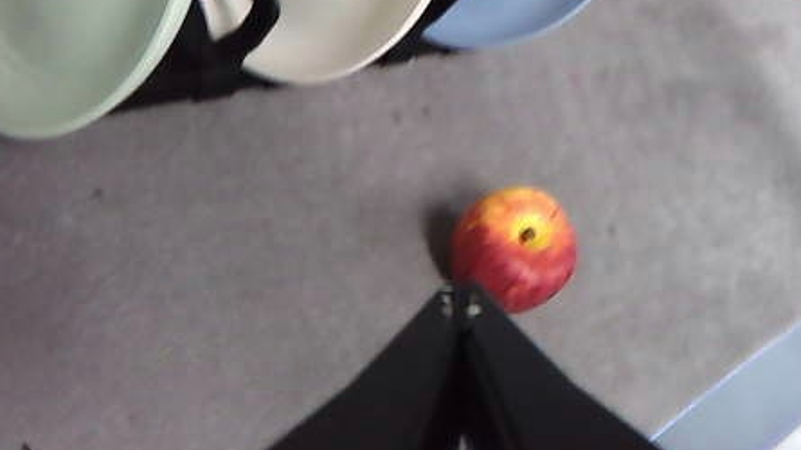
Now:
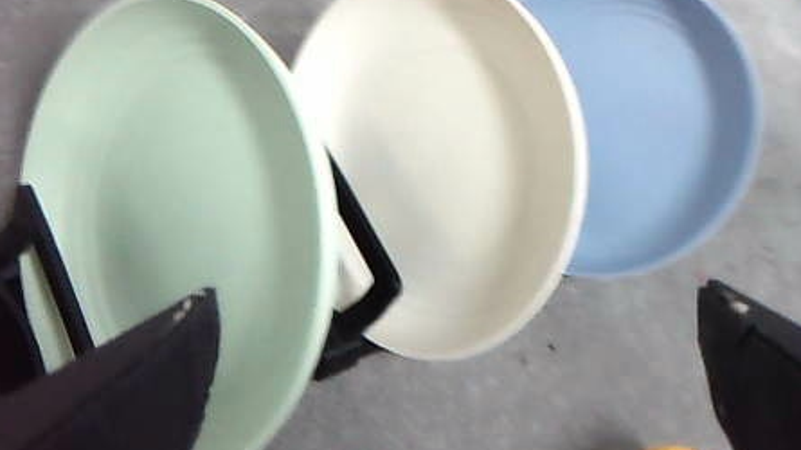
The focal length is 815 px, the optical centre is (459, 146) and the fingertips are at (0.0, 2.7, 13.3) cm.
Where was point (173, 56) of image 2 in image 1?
out of view
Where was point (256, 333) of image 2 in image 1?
[118, 15]
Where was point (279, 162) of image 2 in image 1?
out of view
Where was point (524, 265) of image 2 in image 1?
[396, 5]
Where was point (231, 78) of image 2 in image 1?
out of view
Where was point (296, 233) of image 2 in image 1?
out of view
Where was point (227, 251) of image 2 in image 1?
out of view
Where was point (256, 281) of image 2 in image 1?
out of view
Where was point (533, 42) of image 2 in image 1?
out of view
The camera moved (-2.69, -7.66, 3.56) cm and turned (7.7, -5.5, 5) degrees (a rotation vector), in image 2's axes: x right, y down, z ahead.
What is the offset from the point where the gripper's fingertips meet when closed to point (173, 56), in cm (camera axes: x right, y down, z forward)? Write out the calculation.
Match in image 1: out of view, so can't triangulate
Estimated depth ≈ 35.5 cm
Right of the camera = (x - centre x) * depth / focal length = (173 - 459) * 35.5 / 815 = -12.5 cm
Down from the camera = (y - centre y) * depth / focal length = (56 - 146) * 35.5 / 815 = -3.9 cm
From the fingertips = (right, down, depth) - fingertips = (-12.5, -3.9, 35.5) - (0.0, 2.7, 13.3) = (-12.5, -6.6, 22.2) cm
Is that point where the fingertips would close? no
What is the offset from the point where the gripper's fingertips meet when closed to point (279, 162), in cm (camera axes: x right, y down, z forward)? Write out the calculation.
Match in image 1: out of view, so can't triangulate
Estimated depth ≈ 32.2 cm
Right of the camera = (x - centre x) * depth / focal length = (279 - 459) * 32.2 / 815 = -7.1 cm
Down from the camera = (y - centre y) * depth / focal length = (162 - 146) * 32.2 / 815 = 0.6 cm
From the fingertips = (right, down, depth) - fingertips = (-7.1, 0.6, 32.2) - (0.0, 2.7, 13.3) = (-7.1, -2.1, 18.9) cm
Is that point where the fingertips would close? no
